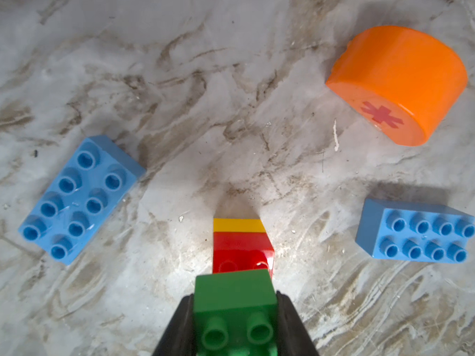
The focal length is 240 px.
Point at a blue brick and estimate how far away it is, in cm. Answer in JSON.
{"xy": [101, 172], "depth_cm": 12.5}
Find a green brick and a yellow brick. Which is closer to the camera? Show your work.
Green brick: at (234, 298), depth ≈ 9.0 cm
Yellow brick: at (223, 224), depth ≈ 14.8 cm
Compare the depths: 9.0 < 14.8
Closer: green brick
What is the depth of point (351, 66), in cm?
12.6
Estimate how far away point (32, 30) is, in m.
0.124
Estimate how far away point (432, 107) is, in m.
0.115
